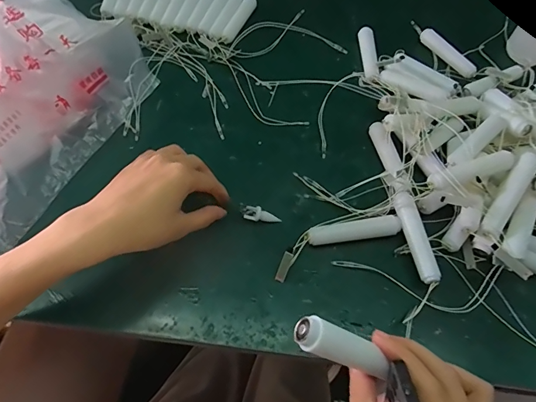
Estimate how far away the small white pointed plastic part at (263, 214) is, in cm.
37.9
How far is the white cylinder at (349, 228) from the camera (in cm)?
37.2
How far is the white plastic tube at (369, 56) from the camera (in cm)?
50.4
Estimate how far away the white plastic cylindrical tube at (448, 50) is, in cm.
51.4
